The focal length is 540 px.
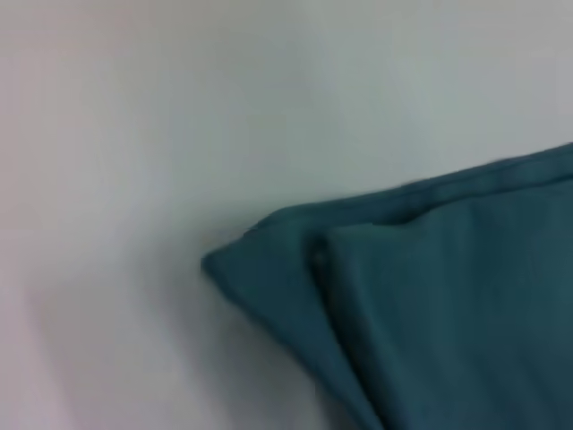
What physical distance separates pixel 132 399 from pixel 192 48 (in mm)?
167

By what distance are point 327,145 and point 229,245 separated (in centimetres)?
8.5

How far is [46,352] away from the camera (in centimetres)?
19.9

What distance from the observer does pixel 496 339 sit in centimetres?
28.2

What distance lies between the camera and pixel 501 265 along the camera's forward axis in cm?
29.9

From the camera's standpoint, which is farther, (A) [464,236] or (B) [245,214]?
(A) [464,236]

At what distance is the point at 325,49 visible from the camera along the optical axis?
31.4cm

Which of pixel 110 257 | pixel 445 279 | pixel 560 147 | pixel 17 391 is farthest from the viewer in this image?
pixel 560 147

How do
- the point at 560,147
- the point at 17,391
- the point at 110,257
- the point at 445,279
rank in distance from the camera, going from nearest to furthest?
1. the point at 17,391
2. the point at 110,257
3. the point at 445,279
4. the point at 560,147

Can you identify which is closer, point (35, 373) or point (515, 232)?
point (35, 373)

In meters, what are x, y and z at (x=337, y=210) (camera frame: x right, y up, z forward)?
(0.029, 0.004, 0.278)

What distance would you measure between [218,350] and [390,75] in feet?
0.650

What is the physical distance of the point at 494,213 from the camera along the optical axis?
313 mm

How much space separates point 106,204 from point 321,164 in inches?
4.44

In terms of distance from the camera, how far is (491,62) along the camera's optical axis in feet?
1.250

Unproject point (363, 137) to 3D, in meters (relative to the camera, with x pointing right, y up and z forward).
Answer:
(0.046, 0.045, 0.305)

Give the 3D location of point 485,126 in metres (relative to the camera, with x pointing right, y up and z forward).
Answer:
(0.132, 0.059, 0.354)

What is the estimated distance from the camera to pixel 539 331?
0.961 feet

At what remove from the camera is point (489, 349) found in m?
0.279

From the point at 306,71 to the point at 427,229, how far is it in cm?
10.9

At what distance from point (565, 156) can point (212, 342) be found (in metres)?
0.281

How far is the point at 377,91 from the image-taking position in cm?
32.2

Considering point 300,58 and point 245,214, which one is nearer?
point 245,214
